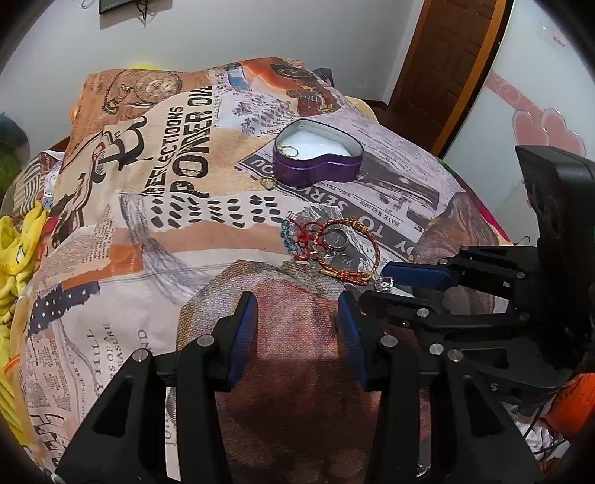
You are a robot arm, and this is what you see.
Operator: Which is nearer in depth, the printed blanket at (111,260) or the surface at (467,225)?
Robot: the printed blanket at (111,260)
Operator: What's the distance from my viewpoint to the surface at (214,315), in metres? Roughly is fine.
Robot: 0.12 metres
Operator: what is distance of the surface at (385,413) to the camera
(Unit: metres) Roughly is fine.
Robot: 0.05 metres
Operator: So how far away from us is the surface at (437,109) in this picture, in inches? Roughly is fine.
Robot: 55 inches
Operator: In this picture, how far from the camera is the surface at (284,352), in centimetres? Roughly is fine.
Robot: 12 centimetres
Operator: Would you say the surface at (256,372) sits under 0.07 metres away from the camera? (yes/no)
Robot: no
